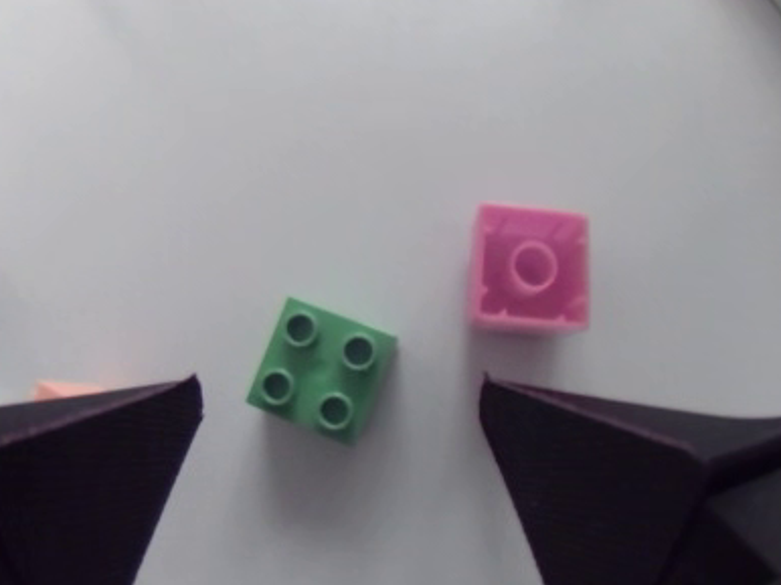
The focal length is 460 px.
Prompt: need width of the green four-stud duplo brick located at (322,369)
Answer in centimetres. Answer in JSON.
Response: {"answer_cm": 3.0}

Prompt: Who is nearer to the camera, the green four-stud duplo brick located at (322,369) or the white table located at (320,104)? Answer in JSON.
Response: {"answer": "green four-stud duplo brick"}

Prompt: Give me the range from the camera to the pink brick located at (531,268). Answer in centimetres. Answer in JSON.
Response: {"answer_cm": 11.6}

